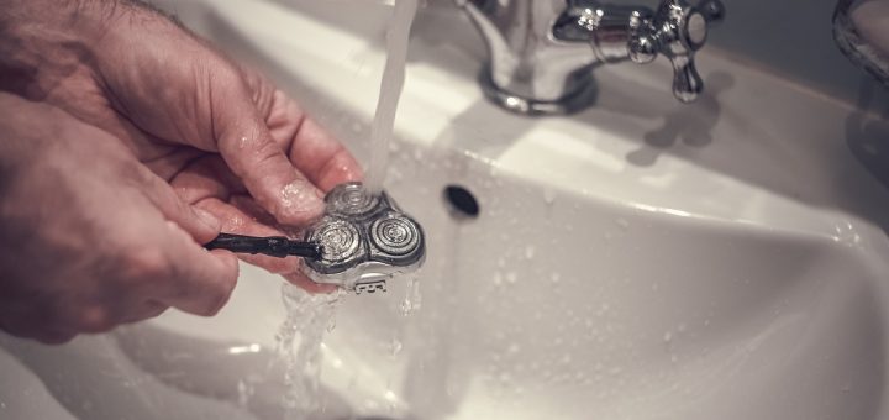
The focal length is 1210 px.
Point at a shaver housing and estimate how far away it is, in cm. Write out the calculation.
Location: (363, 241)
Edges: (306, 241), (424, 240)
Apparent size = √((424 − 306)² + (241 − 240)²) = 118 px
Physical size ≈ 5.3 cm
Depth = focal length × physical size ÷ apparent size = 1210 × 5.3 ÷ 118 = 54.3 cm
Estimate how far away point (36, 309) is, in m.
0.466
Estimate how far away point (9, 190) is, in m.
0.453
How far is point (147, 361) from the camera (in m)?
0.619
